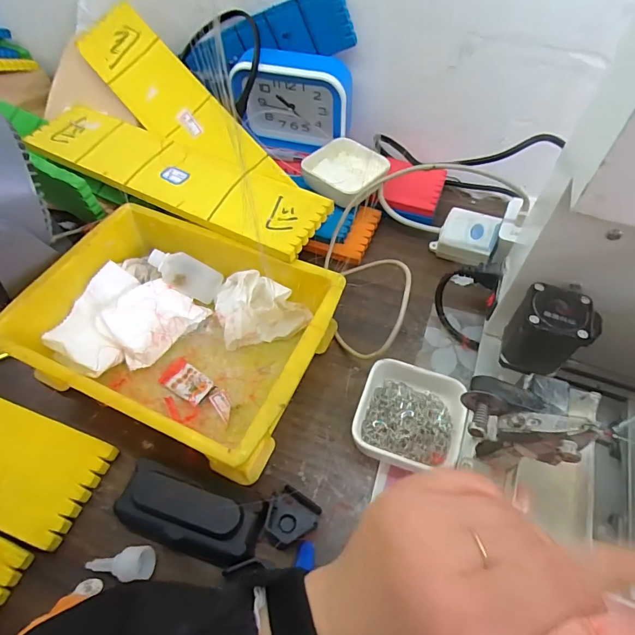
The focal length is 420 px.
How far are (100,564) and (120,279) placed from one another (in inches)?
9.58

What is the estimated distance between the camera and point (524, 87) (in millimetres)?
433

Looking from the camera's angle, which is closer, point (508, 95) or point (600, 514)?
point (600, 514)

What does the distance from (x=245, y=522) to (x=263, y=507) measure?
0.053ft

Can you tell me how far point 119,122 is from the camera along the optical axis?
0.488 meters

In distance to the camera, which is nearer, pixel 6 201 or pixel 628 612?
pixel 628 612

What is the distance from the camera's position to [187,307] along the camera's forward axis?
0.404m

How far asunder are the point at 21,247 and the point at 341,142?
0.353 m

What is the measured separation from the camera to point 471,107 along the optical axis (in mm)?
466

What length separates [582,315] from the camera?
28.6cm

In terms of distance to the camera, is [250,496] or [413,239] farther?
[413,239]

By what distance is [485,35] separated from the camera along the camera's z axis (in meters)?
0.417

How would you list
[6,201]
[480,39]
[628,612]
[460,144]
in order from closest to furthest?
[628,612] → [6,201] → [480,39] → [460,144]

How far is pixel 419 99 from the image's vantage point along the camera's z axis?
48.4 centimetres

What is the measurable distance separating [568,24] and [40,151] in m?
0.551

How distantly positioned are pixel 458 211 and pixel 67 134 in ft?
1.467

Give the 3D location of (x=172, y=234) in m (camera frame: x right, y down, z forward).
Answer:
(-0.144, -0.082, 0.414)

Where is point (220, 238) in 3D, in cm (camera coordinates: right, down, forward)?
(-9.0, -7.4, 38.8)

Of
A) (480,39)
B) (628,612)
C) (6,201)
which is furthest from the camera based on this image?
(480,39)

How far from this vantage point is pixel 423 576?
16.3 centimetres

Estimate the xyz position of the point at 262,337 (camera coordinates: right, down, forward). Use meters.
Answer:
(-0.053, 0.020, 0.404)

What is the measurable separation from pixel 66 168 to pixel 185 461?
33.5cm

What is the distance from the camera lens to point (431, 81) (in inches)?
18.43
